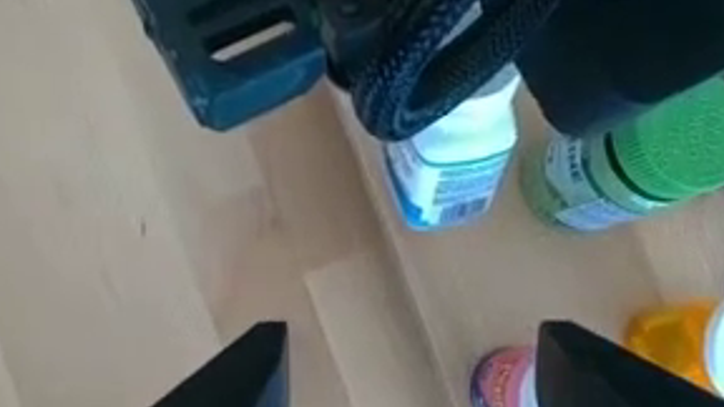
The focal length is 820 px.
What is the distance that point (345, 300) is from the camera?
395 millimetres

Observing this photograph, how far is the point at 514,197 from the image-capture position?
0.376 metres

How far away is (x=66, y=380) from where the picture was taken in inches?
14.26

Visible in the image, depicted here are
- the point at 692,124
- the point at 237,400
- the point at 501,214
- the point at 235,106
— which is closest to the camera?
the point at 237,400

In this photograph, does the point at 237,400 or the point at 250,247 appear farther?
the point at 250,247

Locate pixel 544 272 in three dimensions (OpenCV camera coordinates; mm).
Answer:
(82, 32, 372)

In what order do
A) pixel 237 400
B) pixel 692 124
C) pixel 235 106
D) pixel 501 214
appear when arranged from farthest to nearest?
1. pixel 501 214
2. pixel 692 124
3. pixel 235 106
4. pixel 237 400

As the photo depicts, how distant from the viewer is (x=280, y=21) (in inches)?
7.40

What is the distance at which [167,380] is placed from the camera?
1.220 ft

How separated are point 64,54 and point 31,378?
154 millimetres

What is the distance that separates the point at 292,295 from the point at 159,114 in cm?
10.9

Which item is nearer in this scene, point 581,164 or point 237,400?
point 237,400

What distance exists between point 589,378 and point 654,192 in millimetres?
227

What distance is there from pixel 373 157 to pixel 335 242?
0.055m

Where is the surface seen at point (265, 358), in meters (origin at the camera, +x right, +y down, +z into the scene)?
(-0.011, 0.018, 0.092)

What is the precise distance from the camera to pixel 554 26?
16.8cm

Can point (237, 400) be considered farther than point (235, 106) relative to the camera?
No

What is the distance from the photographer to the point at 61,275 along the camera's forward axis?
14.54 inches

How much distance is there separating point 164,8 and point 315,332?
233mm

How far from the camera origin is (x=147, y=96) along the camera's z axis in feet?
1.282

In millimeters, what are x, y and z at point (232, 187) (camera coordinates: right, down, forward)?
(-63, -8, 393)

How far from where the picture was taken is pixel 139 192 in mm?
383

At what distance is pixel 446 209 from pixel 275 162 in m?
0.114
